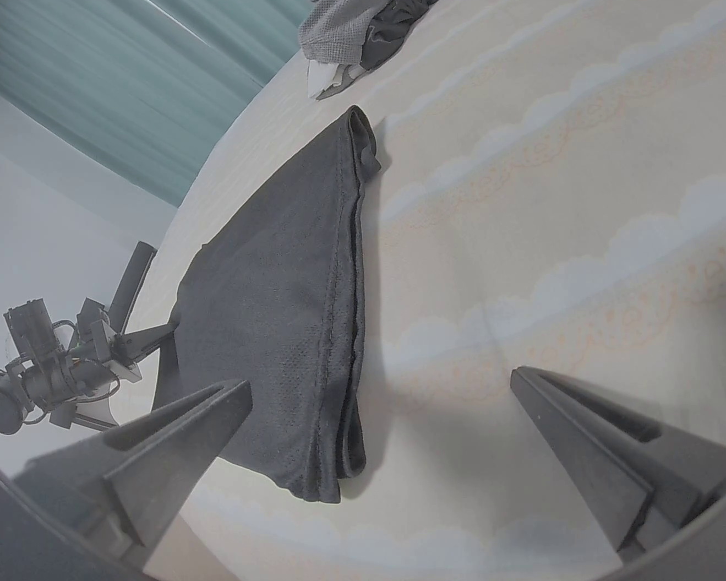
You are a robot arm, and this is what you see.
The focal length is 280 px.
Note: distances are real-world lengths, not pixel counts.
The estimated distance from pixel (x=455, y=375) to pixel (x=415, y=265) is 2.0 inches.
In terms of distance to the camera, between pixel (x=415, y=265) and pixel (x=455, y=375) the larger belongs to pixel (x=415, y=265).
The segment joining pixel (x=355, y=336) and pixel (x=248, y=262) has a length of 5.0 inches.
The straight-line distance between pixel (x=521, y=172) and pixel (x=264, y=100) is 39.6 inches.
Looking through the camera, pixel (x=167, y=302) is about 20.4 inches away.
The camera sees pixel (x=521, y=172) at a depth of 4.0 inches.
